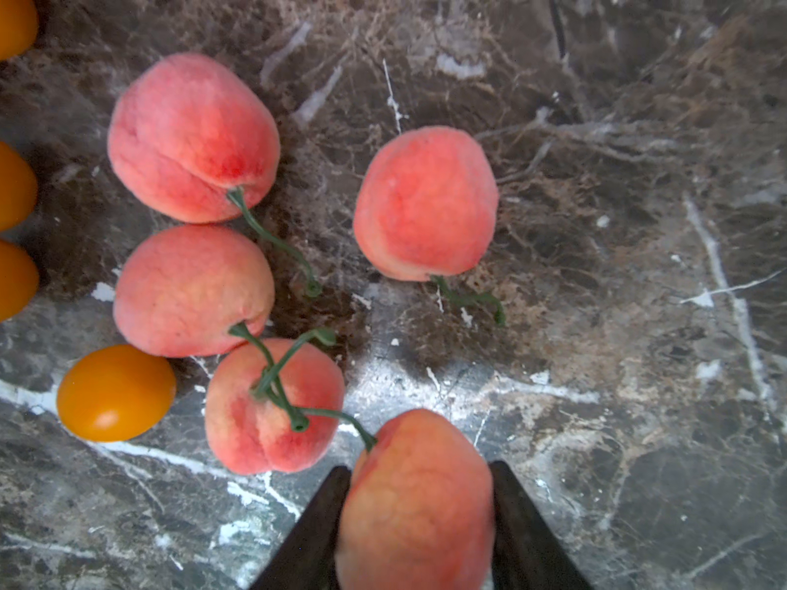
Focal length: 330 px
How much lateral travel brings the tool tip in line with the peach located at (416, 521) in m? Tell me briefly. Answer: About 0.001 m left.
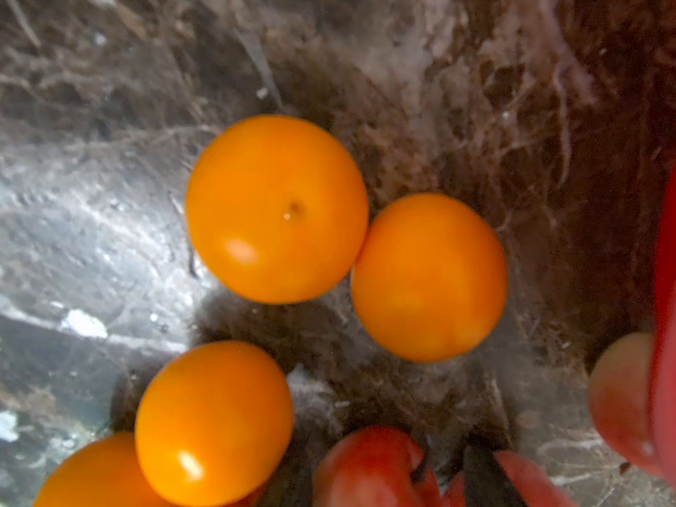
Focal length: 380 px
How much lateral travel brings the tool tip in line with the orange fruit located at (278, 208) in m? Tell me briefly. Answer: About 0.018 m left.
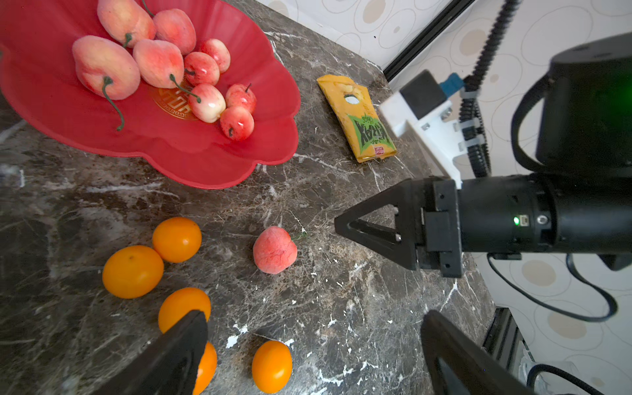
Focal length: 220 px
How much lateral travel brings the tool tip in line with the yellow-green snack bag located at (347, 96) in m? Tell me briefly. Answer: About 0.070 m right.
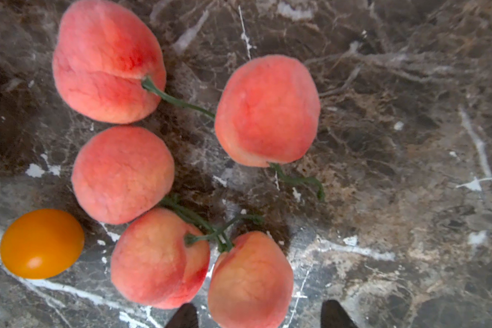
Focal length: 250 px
How much lateral travel brings the tool tip in line with the peach located at (107, 52) in m? Tell me briefly. Answer: About 0.054 m left.
